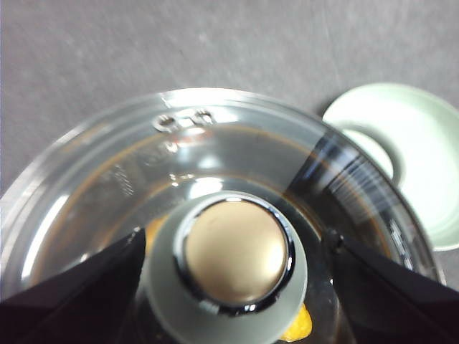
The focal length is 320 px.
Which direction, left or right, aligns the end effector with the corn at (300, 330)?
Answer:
right
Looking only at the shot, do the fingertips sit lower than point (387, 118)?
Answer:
yes
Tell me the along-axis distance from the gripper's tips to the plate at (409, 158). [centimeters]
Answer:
24.3 cm
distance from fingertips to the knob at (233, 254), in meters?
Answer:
0.011 m
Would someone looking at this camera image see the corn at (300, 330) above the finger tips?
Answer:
no
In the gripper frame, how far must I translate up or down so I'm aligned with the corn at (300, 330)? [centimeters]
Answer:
down: 10.4 cm
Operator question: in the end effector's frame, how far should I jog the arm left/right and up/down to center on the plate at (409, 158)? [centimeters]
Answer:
right: 20.0 cm, then down: 4.5 cm
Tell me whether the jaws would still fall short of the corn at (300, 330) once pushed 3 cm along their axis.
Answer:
yes
